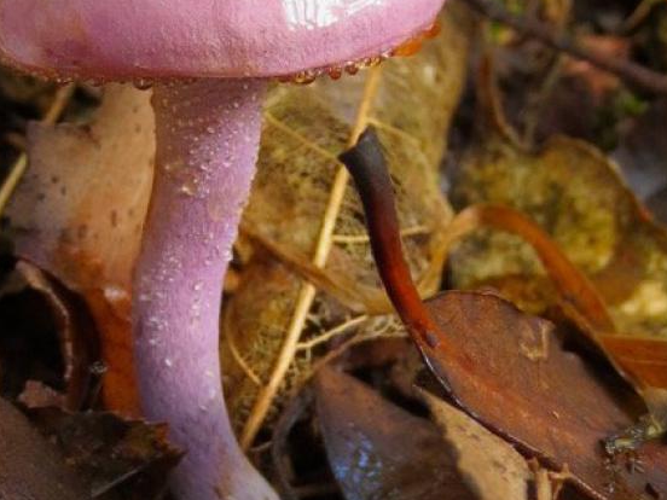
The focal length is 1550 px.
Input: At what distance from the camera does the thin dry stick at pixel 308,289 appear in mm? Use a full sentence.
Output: The camera sees the thin dry stick at pixel 308,289 at a depth of 168mm.
